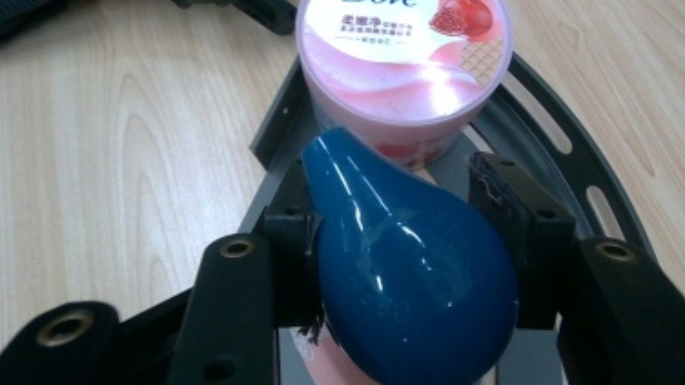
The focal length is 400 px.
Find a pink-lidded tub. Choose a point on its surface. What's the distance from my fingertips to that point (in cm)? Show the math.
Where the fingertips would meet: at (393, 188), depth ≈ 11.2 cm
Pink-lidded tub: at (403, 33), depth ≈ 17.4 cm
Forward = object depth − fingertip depth = 17.4 − 11.2 = 6.2 cm
Right of the fingertips ≈ 1.0 cm
Down from the fingertips ≈ -6.4 cm
Straight-line distance = √(forward² + right² + down²) = √(6.2² + 1.0² + (-6.4)²) = 9.0 cm
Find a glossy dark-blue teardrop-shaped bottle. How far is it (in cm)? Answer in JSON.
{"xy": [419, 289], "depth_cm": 6.9}
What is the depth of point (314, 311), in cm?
8.0
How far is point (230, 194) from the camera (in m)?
0.225
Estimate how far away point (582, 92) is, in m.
0.249
